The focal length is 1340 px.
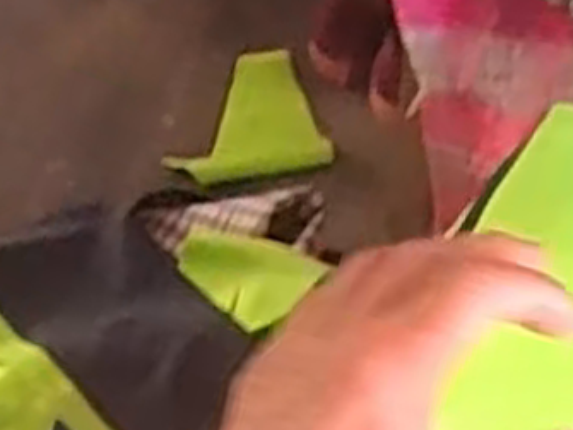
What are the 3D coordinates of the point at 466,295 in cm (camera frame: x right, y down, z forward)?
(4.8, 2.2, 36.6)

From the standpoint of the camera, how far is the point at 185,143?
1237 mm

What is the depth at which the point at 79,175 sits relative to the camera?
1207 mm

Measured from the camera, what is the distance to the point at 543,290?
0.383m

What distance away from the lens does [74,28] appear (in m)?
1.323

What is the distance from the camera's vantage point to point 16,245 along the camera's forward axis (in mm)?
1045

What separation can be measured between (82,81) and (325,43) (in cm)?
23.5

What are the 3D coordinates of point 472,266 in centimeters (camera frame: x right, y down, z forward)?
(5.1, 1.4, 37.6)

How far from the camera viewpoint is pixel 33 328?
1009 millimetres

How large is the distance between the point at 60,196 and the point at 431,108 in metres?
0.375

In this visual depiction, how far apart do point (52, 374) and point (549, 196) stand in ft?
1.690

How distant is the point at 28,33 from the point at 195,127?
21.2cm

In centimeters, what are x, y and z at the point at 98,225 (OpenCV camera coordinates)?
(-14.8, 0.8, 104.7)

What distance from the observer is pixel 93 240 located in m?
1.037

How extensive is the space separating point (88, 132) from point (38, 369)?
0.336 m

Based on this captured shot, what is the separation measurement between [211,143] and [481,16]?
0.391 meters

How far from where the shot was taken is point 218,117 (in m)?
1.252

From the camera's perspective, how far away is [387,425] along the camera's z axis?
1.112ft
